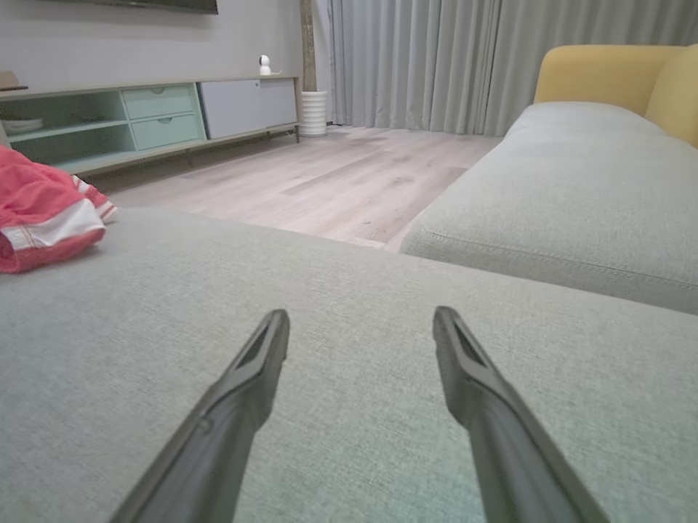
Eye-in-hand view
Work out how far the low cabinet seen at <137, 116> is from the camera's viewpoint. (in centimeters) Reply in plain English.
From the viewpoint of this photo, the low cabinet seen at <137, 116> is 191.3 cm away.
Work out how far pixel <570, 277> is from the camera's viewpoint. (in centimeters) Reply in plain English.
From the viewpoint of this photo, pixel <570, 277> is 41.4 cm away.
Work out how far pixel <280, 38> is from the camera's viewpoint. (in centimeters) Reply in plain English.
From the viewpoint of this photo, pixel <280, 38> is 314.7 cm away.
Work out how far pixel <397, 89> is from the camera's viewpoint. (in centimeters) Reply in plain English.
From the viewpoint of this photo, pixel <397, 89> is 363.4 cm away.
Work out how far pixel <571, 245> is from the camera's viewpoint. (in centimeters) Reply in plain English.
From the viewpoint of this photo, pixel <571, 245> is 42.8 cm away.
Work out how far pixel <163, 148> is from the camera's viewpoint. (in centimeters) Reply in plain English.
From the viewpoint of this photo, pixel <163, 148> is 207.3 cm away.
